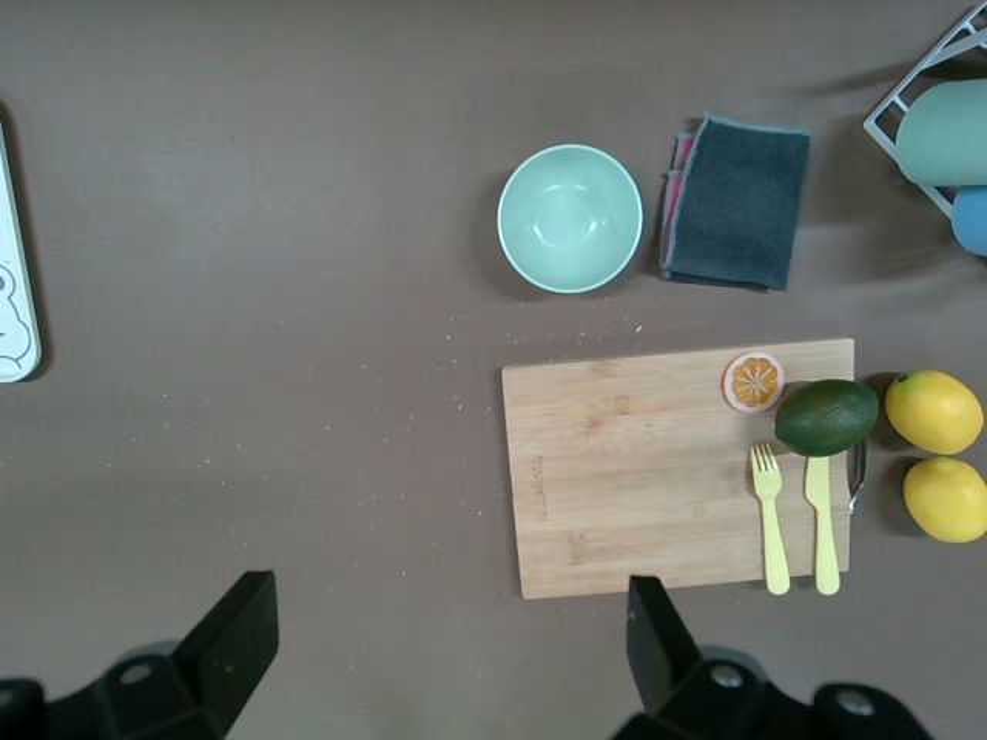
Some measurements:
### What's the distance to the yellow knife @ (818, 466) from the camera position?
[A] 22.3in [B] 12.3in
[A] 22.3in

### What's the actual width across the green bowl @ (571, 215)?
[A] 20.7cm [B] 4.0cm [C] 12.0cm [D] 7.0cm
[C] 12.0cm

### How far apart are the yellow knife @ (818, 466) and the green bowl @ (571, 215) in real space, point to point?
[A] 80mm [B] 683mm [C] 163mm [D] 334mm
[D] 334mm

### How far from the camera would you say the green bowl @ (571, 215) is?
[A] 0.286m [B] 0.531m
[B] 0.531m

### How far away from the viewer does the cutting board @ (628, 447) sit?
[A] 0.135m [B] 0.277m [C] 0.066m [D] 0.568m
[D] 0.568m

